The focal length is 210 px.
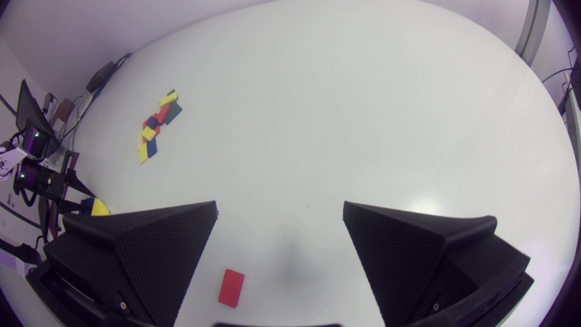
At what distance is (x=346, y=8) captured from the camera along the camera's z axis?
40.1 cm

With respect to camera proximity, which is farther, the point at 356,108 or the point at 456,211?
the point at 356,108

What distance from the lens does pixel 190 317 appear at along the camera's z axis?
174 millimetres

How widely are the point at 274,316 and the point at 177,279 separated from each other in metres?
0.154

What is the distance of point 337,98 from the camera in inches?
10.65

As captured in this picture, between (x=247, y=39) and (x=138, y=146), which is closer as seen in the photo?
(x=138, y=146)

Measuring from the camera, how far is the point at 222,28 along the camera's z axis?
503 mm

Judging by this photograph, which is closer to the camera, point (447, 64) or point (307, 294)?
point (307, 294)

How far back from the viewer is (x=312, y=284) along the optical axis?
0.172 meters

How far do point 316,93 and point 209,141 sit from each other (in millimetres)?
170

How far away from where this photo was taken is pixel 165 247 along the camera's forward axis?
0.062 metres

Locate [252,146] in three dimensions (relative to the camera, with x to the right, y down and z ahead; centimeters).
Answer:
(-3.9, -1.0, 26.9)

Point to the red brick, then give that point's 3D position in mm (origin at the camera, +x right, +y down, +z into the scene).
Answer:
[230, 281], at (-55, 137, 186)

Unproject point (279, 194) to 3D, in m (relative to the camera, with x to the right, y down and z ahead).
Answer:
(-0.003, 0.045, 0.228)

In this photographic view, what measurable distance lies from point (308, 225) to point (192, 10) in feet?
2.594

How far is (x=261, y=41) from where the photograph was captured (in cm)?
39.7

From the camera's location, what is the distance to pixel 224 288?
0.184 m

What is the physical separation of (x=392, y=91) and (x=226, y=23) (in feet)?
1.681
